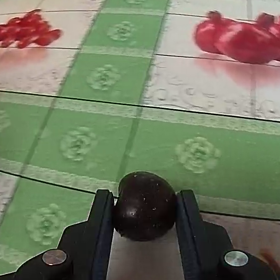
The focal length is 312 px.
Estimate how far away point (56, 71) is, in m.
0.22
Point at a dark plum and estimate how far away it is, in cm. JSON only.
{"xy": [145, 205], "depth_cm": 10.9}
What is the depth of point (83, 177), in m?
0.16
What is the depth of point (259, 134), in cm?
16.5
